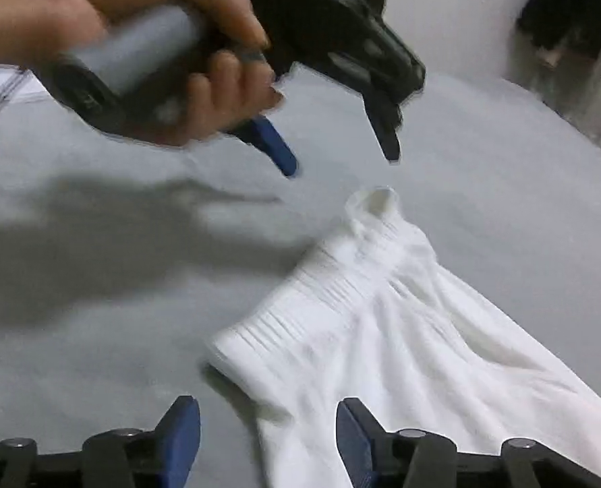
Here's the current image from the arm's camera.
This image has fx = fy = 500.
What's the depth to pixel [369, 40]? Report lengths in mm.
259mm.

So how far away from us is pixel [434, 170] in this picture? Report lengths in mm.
522mm.

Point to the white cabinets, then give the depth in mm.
Can't see any white cabinets.

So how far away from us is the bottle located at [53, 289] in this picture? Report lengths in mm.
Not in the image.

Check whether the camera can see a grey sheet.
Yes.

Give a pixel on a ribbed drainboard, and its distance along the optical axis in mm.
Ribbed drainboard not found.

